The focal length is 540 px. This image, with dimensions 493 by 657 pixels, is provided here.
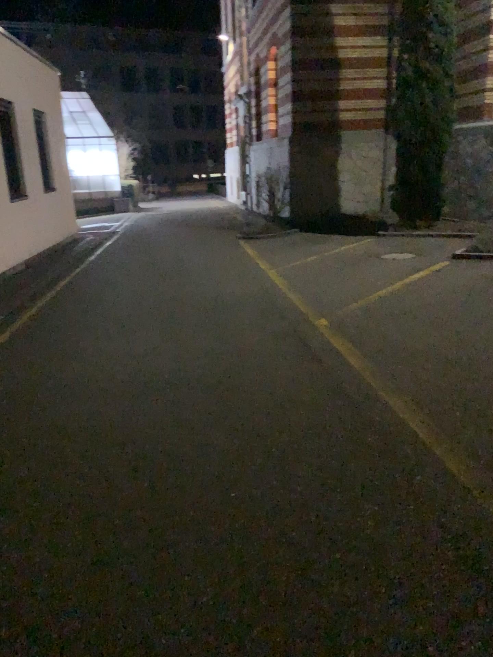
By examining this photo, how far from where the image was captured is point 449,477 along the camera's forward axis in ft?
8.41

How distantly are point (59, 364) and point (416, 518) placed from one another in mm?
3187

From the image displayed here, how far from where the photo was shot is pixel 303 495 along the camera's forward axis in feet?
8.41

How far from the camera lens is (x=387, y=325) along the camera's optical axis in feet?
16.0

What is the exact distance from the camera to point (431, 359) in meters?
4.09

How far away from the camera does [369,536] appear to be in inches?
88.5

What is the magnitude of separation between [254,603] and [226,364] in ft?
8.00

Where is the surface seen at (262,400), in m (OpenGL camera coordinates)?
(0.11, -0.53, -3.62)

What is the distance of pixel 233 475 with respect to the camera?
2779mm

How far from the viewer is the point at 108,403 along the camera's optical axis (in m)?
3.73

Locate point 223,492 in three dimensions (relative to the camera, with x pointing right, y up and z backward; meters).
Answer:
(-0.11, -0.83, -2.63)

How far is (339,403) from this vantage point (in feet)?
11.5

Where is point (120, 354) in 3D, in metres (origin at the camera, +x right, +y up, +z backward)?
(-1.07, -0.28, -4.66)

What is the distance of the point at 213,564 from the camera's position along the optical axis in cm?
216

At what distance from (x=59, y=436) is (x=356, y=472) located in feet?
5.80

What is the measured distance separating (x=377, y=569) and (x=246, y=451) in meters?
1.08

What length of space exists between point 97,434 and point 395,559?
75.1 inches
